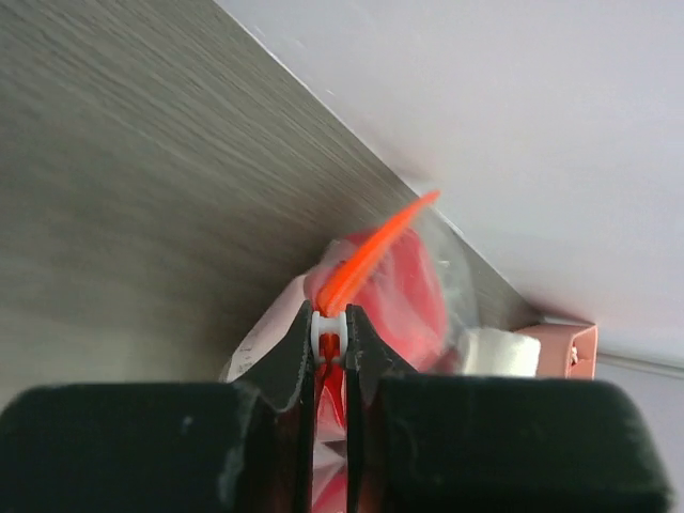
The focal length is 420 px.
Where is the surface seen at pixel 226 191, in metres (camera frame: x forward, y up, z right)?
(0.219, 0.035, -0.061)

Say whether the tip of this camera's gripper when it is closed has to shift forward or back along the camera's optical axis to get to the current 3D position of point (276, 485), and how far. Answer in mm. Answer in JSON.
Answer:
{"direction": "back", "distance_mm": 98}

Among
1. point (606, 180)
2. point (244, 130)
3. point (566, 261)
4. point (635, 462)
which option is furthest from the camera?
point (566, 261)

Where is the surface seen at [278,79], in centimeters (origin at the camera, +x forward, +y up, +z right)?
(24.2, 10.4, -3.8)

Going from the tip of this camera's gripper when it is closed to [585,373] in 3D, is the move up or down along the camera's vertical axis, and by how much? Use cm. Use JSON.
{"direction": "down", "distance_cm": 17.6}

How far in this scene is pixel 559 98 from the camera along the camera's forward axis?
0.719ft

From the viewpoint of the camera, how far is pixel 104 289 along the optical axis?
17.5cm

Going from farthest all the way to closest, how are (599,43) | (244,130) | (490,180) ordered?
(490,180) > (244,130) > (599,43)

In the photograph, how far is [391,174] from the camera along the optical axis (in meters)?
0.342

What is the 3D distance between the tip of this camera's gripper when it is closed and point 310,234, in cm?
12.8

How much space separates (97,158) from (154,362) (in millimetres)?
94

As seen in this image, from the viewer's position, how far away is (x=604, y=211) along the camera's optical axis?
326 millimetres

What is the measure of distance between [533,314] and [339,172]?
545mm

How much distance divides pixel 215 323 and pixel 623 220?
1.042 ft

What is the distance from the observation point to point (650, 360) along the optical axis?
0.840 meters

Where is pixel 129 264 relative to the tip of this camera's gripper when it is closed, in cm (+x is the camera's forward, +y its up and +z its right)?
(3.4, 1.6, -9.0)

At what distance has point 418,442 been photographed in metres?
0.031

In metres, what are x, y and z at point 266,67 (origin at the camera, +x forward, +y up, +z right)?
(0.234, 0.107, -0.043)

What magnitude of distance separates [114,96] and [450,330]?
0.367 metres

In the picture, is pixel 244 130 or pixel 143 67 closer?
pixel 143 67

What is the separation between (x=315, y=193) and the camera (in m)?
0.272

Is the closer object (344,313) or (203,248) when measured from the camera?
(344,313)

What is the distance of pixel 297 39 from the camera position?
0.735ft

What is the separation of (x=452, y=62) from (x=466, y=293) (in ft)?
1.011

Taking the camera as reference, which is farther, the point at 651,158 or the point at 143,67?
the point at 651,158

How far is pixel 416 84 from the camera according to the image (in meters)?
0.238

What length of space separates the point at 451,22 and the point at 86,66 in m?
0.157
